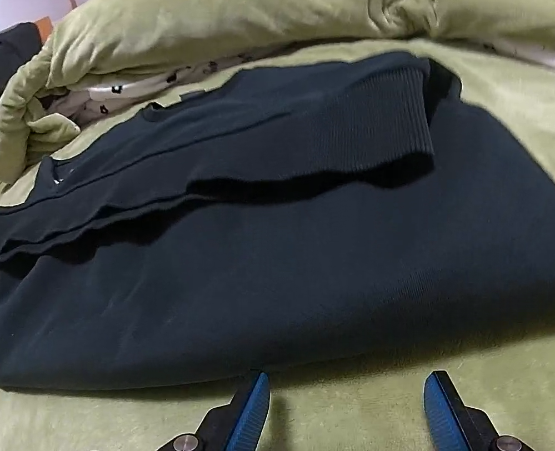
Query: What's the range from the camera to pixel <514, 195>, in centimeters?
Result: It's 11 cm away.
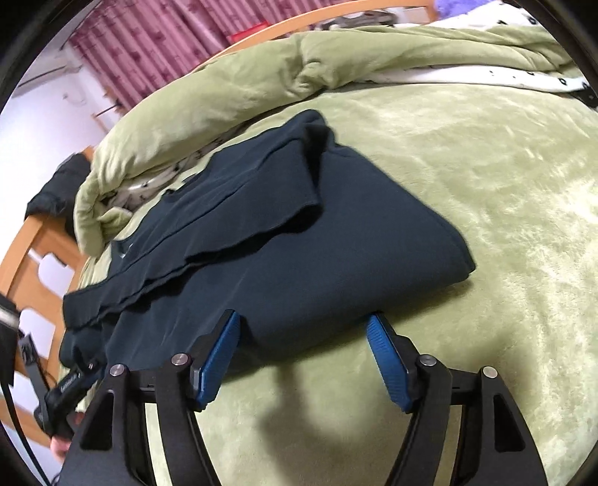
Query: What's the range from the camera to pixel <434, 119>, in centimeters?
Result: It's 22 cm away.
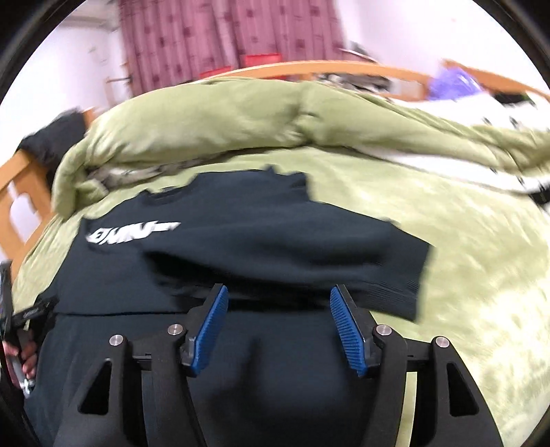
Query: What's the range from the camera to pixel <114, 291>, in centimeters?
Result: It's 22 cm away.
